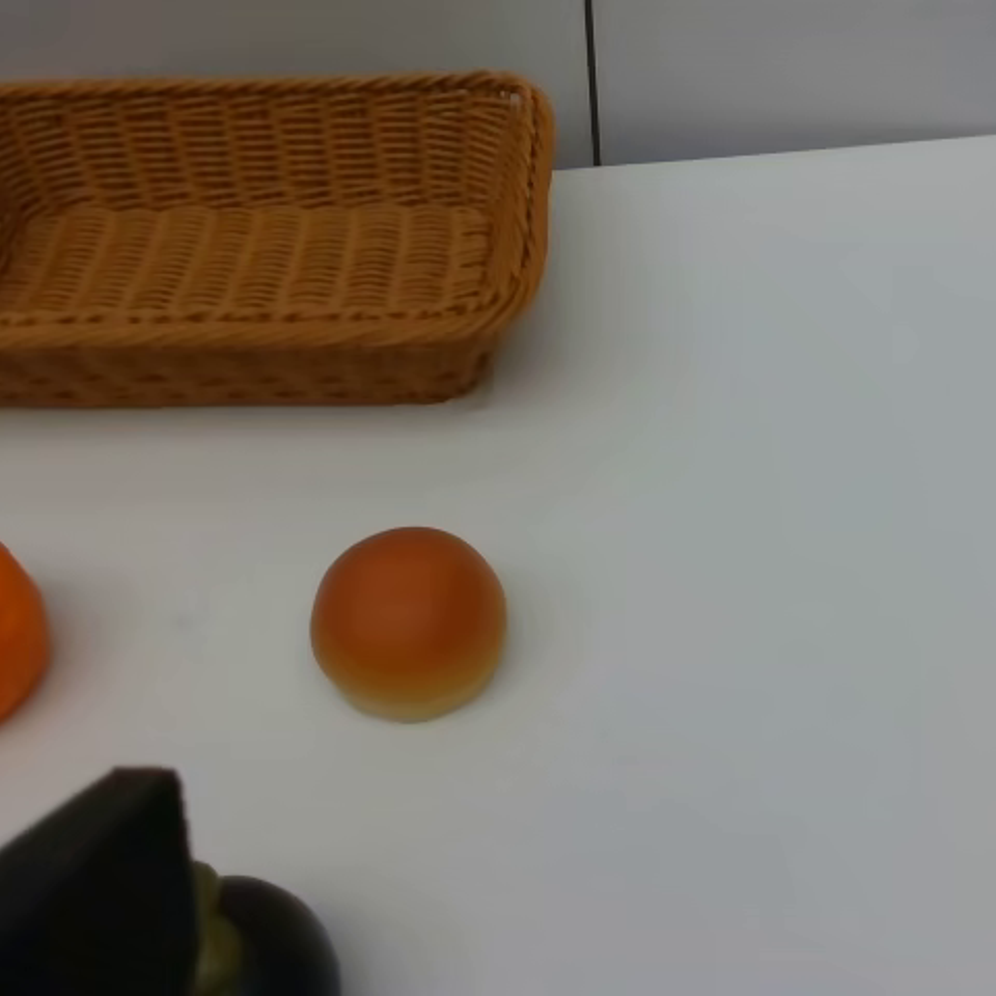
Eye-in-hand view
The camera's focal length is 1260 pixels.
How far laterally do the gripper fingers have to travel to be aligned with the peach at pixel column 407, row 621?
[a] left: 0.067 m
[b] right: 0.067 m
[a] left: 0.067 m
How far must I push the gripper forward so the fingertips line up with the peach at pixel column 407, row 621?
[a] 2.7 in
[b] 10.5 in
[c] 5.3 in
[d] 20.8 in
[b] 10.5 in
